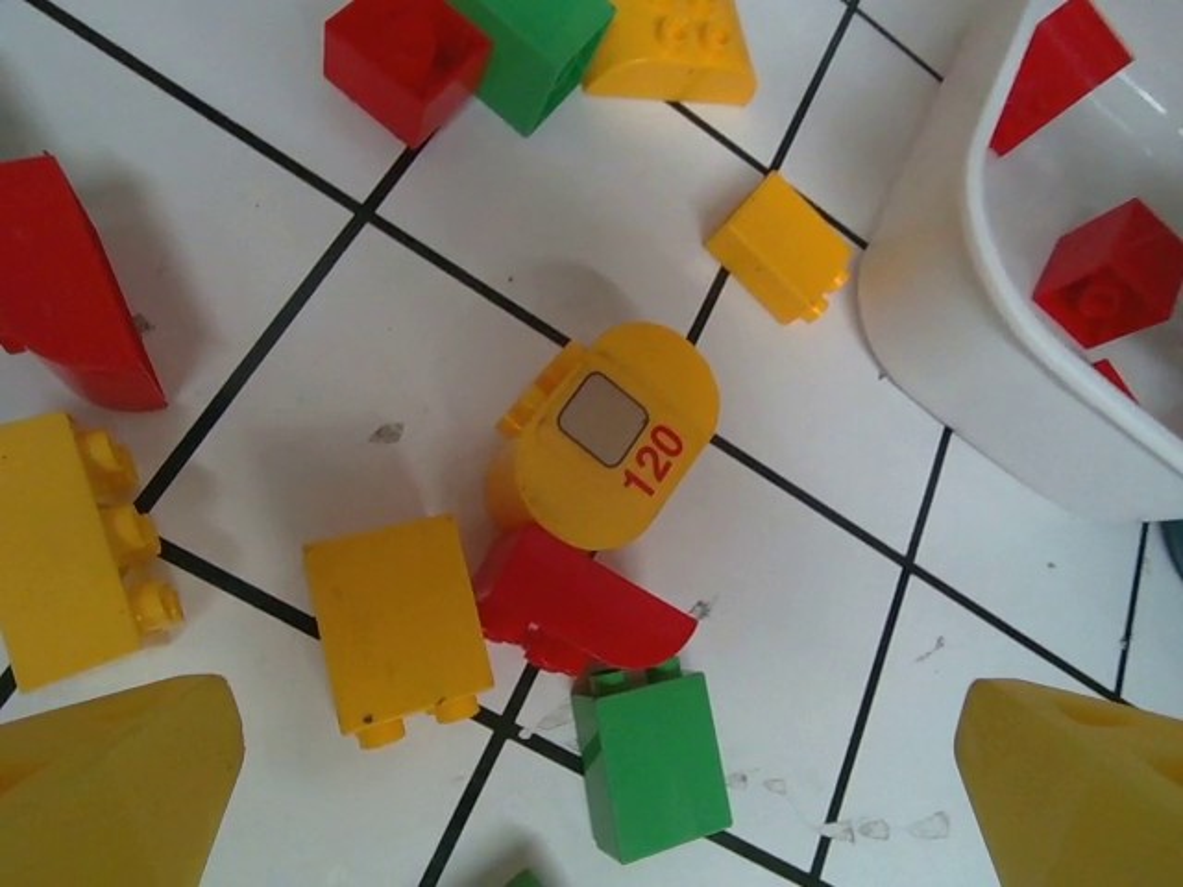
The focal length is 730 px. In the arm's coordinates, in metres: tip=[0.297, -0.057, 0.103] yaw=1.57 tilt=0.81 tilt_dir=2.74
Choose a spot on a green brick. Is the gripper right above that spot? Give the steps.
Green brick: pixel (651, 762)
Spot straight below the gripper: (477, 688)
Gap right in the picture ≈ 0.048 m
Gap up in the picture ≈ -0.019 m
Picture right, in the arm's axes = (cos(yaw), sin(yaw)) = (cos(1.57), sin(1.57)) = (0.001, 1.000)
Picture up, in the arm's axes = (-sin(yaw), cos(yaw)) = (-1.000, 0.001)
Move = gap right · picture right + gap up · picture up = 0.048 · (0.001, 1.000) + (-0.019) · (-1.000, 0.001) = (0.019, 0.048) m
New position = tip + move = (0.297, -0.057) + (0.019, 0.048) = (0.316, -0.009) m
Length of the move = √(0.019² + 0.048²) = 0.052 m
Lined up (within 0.02 m)? 0.052 ≥ 0.02, so no
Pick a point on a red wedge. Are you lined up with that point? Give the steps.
Red wedge: pixel (566, 612)
Spot straight below the gripper: (477, 688)
Gap right in the picture ≈ 0.019 m
Gap up in the picture ≈ 0.016 m
Picture right, in the arm's axes = (cos(yaw), sin(yaw)) = (cos(1.57), sin(1.57)) = (0.001, 1.000)
Picture up, in the arm's axes = (-sin(yaw), cos(yaw)) = (-1.000, 0.001)
Move = gap right · picture right + gap up · picture up = 0.019 · (0.001, 1.000) + 0.016 · (-1.000, 0.001) = (-0.016, 0.019) m
New position = tip + move = (0.297, -0.057) + (-0.016, 0.019) = (0.281, -0.038) m
Length of the move = √((-0.016)² + 0.019²) = 0.025 m
Lined up (within 0.02 m)? 0.025 ≥ 0.02, so no
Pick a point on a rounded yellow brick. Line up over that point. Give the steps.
Rounded yellow brick: pixel (603, 455)
Spot straight below the gripper: (477, 688)
Gap right in the picture ≈ 0.028 m
Gap up in the picture ≈ 0.052 m
Picture right, in the arm's axes = (cos(yaw), sin(yaw)) = (cos(1.57), sin(1.57)) = (0.001, 1.000)
Picture up, in the arm's axes = (-sin(yaw), cos(yaw)) = (-1.000, 0.001)
Move = gap right · picture right + gap up · picture up = 0.028 · (0.001, 1.000) + 0.052 · (-1.000, 0.001) = (-0.052, 0.028) m
New position = tip + move = (0.297, -0.057) + (-0.052, 0.028) = (0.245, -0.029) m
Length of the move = √((-0.052)² + 0.028²) = 0.059 m
Lined up before the move (within 0.02 m)? 0.059 ≥ 0.02, so no
